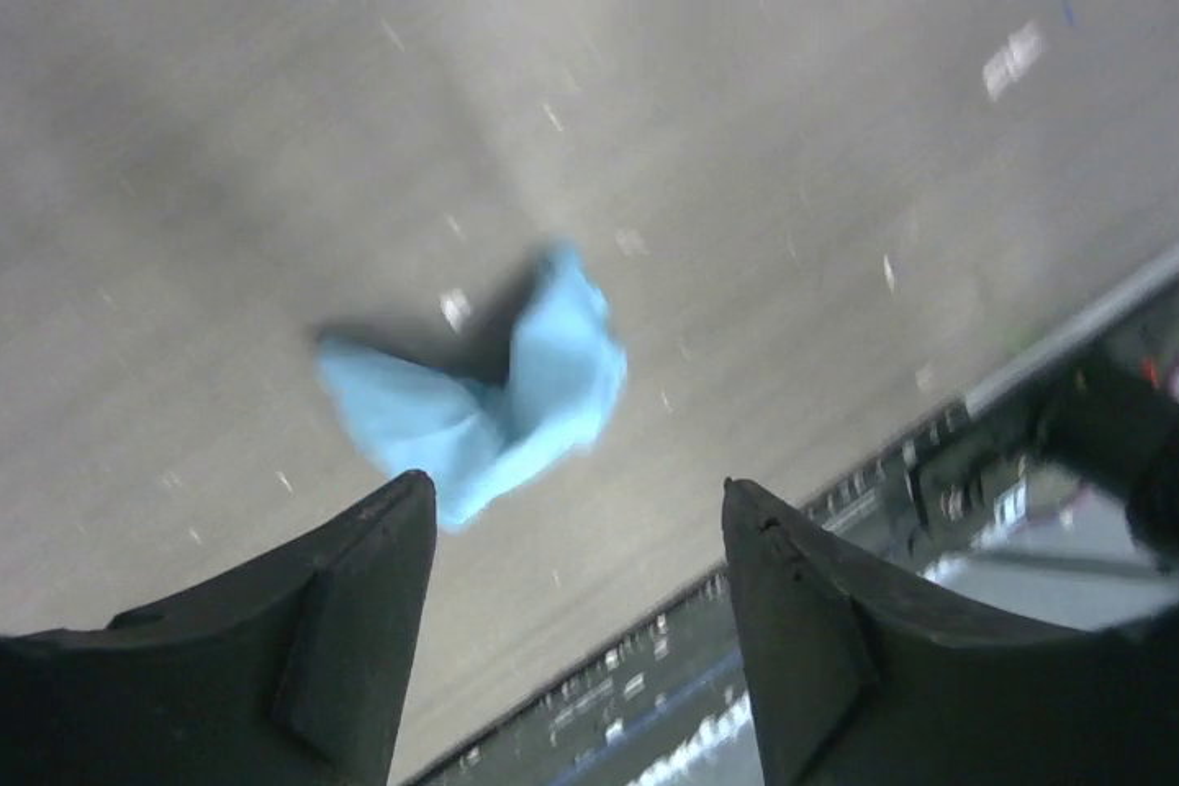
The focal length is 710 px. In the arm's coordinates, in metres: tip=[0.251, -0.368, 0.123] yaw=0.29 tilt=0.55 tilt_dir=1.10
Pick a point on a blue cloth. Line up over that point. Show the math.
Blue cloth: at (474, 433)
Going straight down, the gripper lands at: (457, 315)
Offset right in the image ~ -0.006 m (measured in the arm's xy plane; from this camera angle, the point appears right of the landing spot)
Offset up in the image ~ -0.023 m
Image right, in the arm's axes = (cos(yaw), sin(yaw)) = (cos(0.29), sin(0.29)) = (0.958, 0.286)
Image up, in the arm's axes = (-sin(yaw), cos(yaw)) = (-0.286, 0.958)
Move = offset right * image right + offset up * image up = -0.006 * (0.958, 0.286) + (-0.023) * (-0.286, 0.958) = (0.001, -0.024) m
Goal = tip + move = (0.251, -0.368) + (0.001, -0.024) = (0.252, -0.392) m
Distance to move = sqrt(0.001**2 + (-0.024)**2) = 0.024 m
Lined up already (within 0.02 m)? 0.024 >= 0.02, so no
